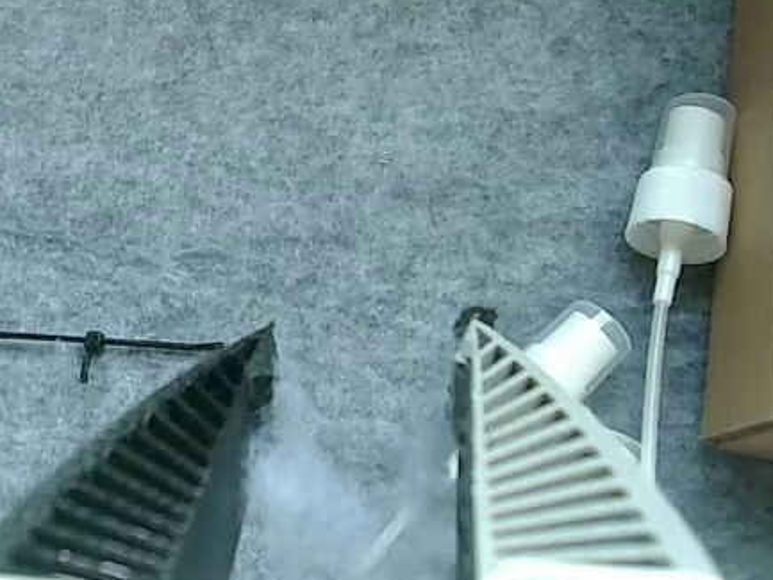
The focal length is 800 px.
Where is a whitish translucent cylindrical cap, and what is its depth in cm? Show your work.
Pixel: (586, 343)
Edges: (554, 321), (608, 373)
Size in pixels = sqrt((608 - 554)**2 + (373 - 321)**2) = 75 px
True size ~ 1.7 cm
Depth = focal length * true size / size in pixels = 800 * 1.7 / 75 = 18.1 cm
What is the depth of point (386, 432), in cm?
20.1
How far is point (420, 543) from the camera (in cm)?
19.1
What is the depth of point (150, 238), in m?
0.225
